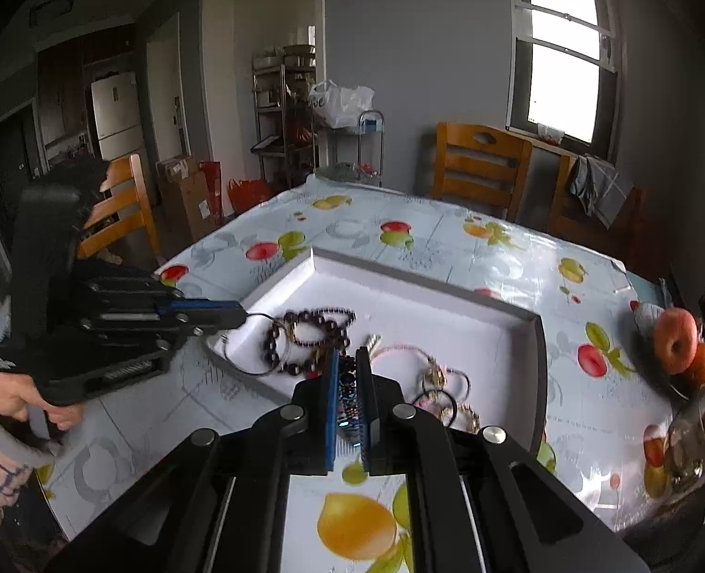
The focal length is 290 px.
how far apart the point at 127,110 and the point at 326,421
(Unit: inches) roughly 145.5 inches
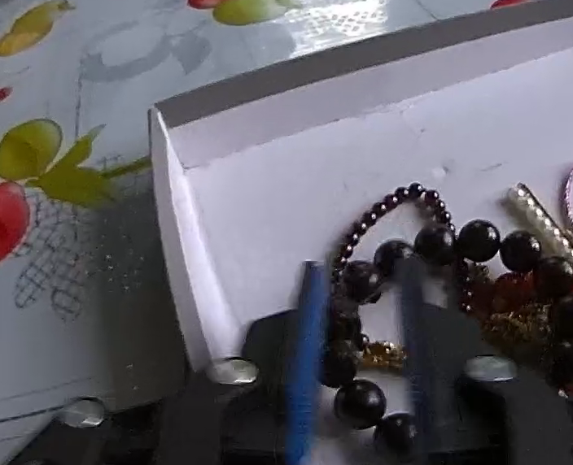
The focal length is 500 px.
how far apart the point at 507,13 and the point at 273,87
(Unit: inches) roughly 4.8 inches
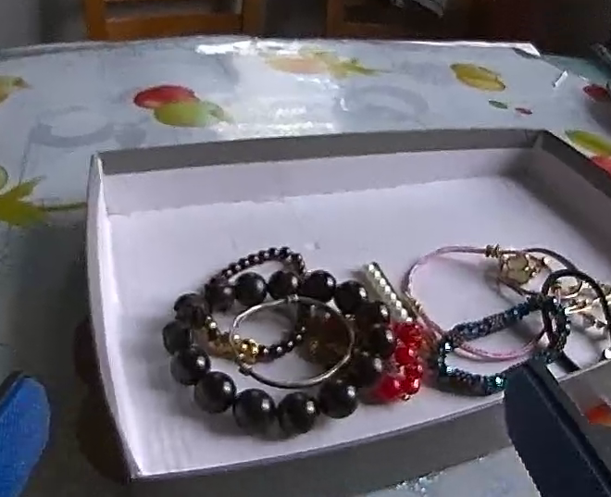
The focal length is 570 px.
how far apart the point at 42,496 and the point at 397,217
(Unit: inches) roughly 9.2 inches
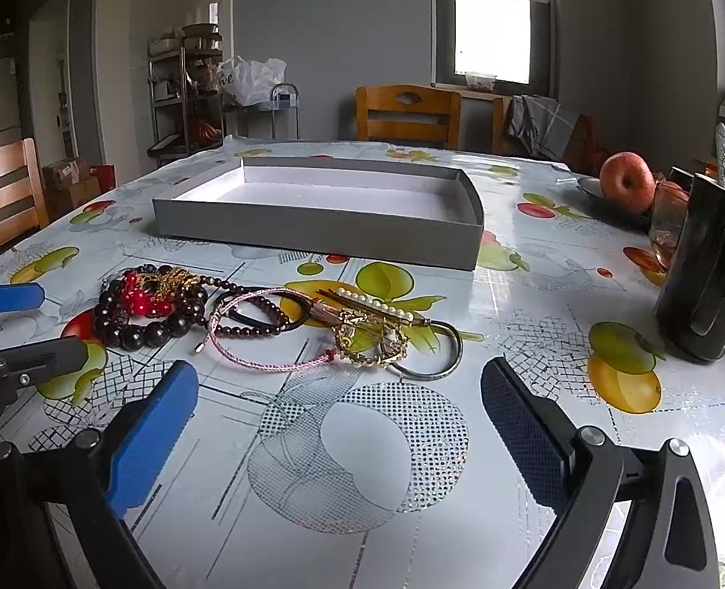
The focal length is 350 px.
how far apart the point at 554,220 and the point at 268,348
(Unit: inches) roughly 14.3 inches
